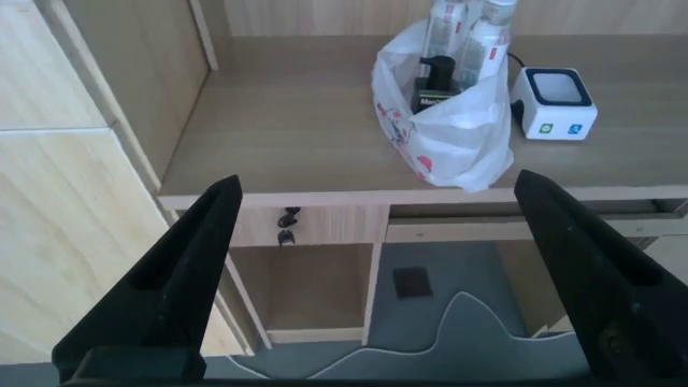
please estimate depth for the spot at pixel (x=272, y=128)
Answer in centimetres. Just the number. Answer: 52.1
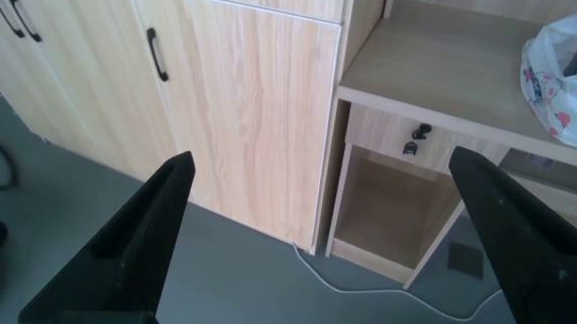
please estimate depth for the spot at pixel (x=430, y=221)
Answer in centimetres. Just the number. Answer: 88.6
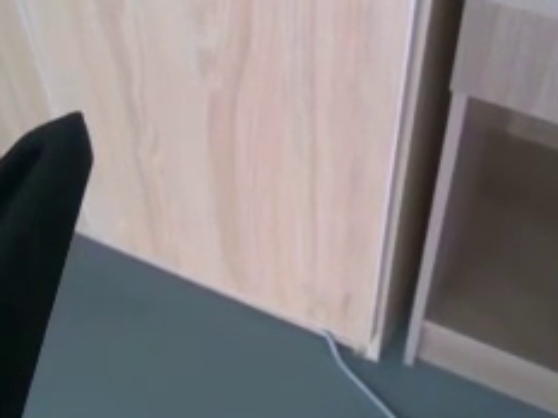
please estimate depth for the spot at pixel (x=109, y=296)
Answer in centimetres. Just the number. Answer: 109.4
